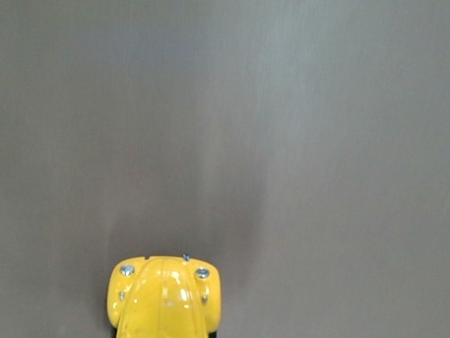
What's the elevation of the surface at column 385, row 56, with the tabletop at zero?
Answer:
roughly 0.0 in
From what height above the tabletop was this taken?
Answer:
roughly 6.8 in
